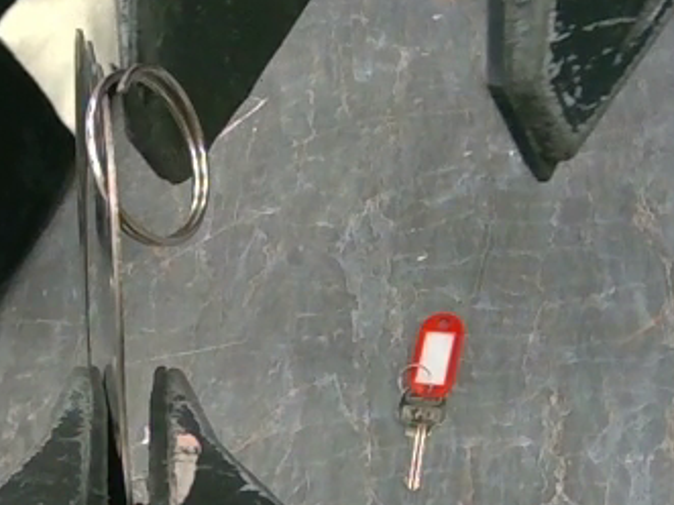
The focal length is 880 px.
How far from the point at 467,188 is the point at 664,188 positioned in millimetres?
97

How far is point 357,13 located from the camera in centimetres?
64.3

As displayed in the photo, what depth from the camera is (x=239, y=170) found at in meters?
0.594

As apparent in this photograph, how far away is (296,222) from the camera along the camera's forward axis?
54.9cm

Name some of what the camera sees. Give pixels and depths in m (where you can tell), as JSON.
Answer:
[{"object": "small ring", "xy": [155, 153]}, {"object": "red key", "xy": [430, 363], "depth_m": 0.462}, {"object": "keyring", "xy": [100, 265]}]

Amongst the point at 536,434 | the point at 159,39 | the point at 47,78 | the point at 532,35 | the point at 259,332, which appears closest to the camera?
the point at 532,35

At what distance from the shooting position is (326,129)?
58.8 cm

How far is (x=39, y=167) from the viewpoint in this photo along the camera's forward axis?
23.52 inches

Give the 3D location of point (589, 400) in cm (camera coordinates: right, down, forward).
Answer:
(11.1, 6.8, 43.1)

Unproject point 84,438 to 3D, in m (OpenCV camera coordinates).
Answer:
(-0.031, 0.023, 0.105)

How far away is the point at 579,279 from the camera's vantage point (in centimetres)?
46.8

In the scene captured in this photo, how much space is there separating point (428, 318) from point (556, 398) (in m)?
0.076

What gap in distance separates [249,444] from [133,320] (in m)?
0.127

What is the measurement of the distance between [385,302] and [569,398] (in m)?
0.108

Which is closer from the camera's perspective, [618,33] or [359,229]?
[618,33]

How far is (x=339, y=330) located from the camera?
495mm

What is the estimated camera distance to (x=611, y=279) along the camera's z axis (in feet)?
1.518

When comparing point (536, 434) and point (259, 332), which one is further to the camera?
point (259, 332)
